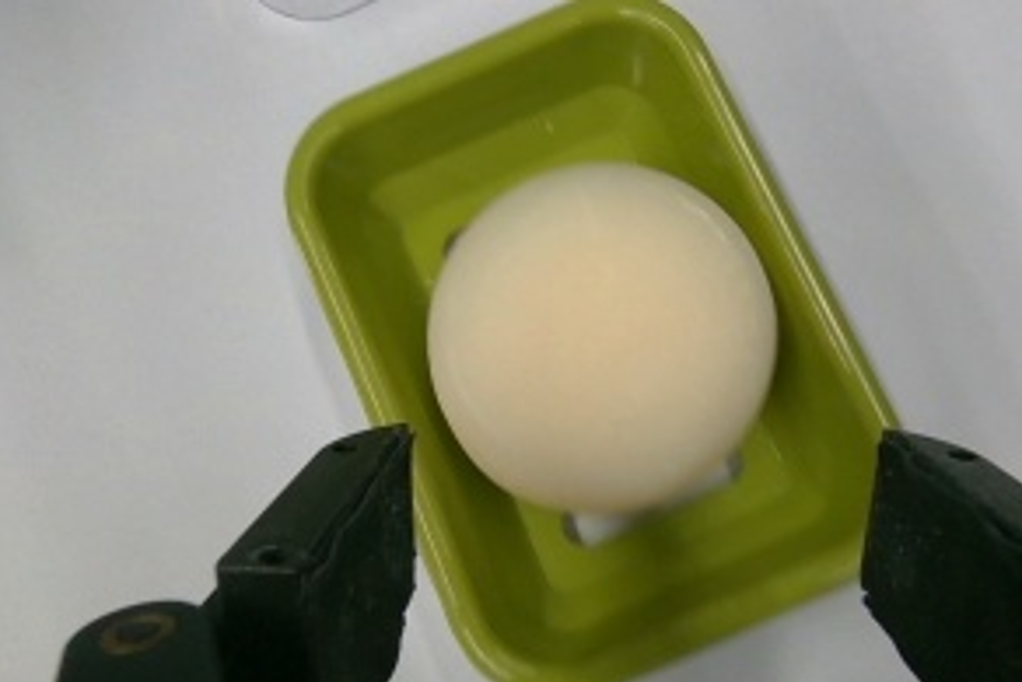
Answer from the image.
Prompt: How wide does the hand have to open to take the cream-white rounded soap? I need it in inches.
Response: Looks like 2.5 inches.

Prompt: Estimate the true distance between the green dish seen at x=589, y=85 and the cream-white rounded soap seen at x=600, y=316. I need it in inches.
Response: They're about 2.7 inches apart.

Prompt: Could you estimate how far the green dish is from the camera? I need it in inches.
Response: Close to 6.7 inches.

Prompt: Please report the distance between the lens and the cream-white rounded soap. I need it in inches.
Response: It's 5.2 inches away.

